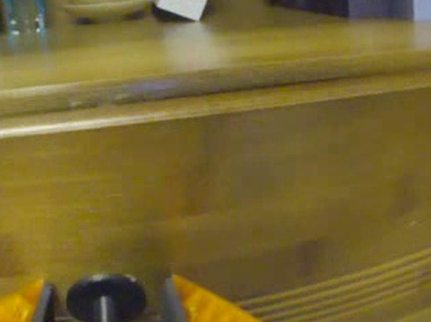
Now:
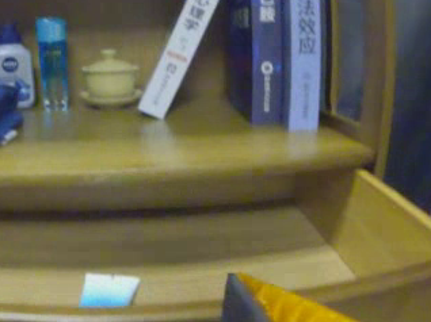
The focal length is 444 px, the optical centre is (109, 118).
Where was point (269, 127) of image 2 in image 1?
[375, 18]
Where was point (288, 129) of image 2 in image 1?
[409, 16]
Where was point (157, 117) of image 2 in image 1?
[189, 17]
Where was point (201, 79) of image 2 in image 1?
out of view
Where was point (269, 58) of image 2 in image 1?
out of view
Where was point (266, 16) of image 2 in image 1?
out of view
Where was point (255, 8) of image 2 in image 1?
out of view
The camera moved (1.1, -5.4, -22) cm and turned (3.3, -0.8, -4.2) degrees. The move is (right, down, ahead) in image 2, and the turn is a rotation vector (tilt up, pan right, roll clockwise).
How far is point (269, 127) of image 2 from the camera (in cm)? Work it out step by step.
In image 1: (375, 18)
Lens distortion: too large to triangulate
Depth: about 46.1 cm
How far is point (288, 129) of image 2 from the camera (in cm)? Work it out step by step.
In image 1: (409, 16)
Lens distortion: too large to triangulate
Depth: about 44.8 cm
